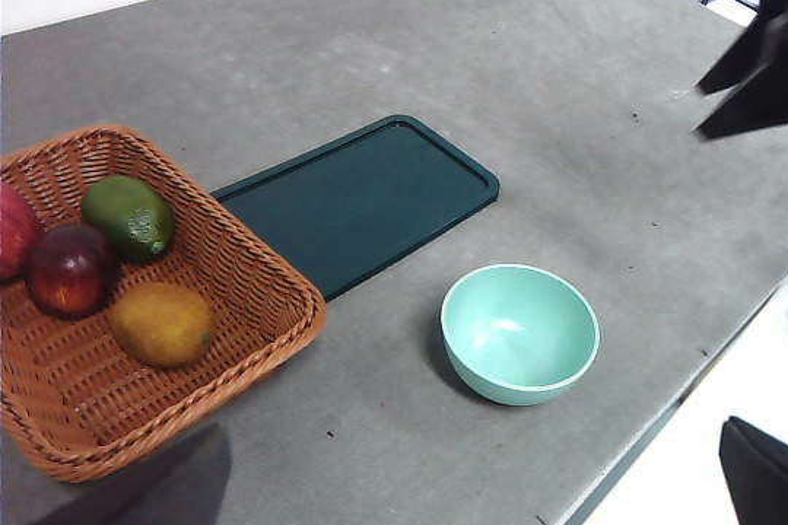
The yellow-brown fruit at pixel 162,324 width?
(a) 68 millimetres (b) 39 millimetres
a
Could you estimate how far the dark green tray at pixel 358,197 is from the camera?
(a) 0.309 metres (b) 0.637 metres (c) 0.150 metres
b
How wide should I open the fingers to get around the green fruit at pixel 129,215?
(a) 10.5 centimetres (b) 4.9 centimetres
b
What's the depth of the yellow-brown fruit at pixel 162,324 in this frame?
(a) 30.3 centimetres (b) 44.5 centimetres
b
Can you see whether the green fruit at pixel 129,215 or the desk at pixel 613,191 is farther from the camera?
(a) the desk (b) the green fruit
a
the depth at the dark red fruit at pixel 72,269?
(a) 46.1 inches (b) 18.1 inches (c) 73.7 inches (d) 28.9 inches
b
